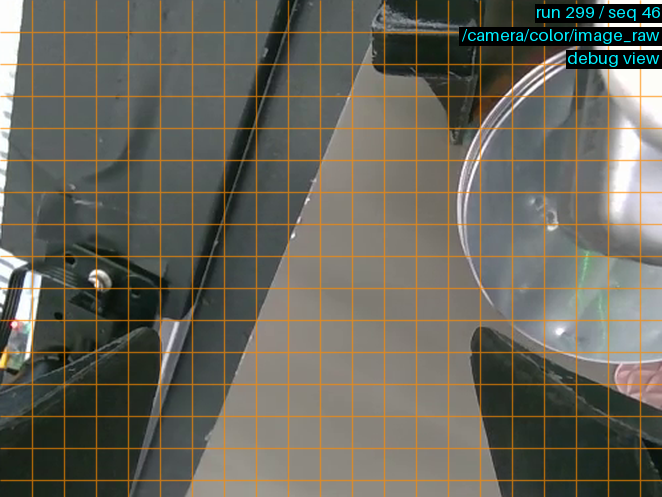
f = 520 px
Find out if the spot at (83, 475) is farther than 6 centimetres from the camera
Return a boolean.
true

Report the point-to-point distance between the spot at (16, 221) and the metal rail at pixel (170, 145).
approximately 10.7 centimetres

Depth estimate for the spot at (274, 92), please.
approximately 25.2 centimetres

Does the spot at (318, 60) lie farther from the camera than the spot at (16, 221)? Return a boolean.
false

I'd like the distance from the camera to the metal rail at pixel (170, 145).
approximately 25.3 centimetres

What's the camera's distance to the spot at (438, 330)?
approximately 26.0 centimetres

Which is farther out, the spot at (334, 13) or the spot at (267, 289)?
the spot at (267, 289)

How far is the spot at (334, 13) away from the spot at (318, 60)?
approximately 2.1 centimetres

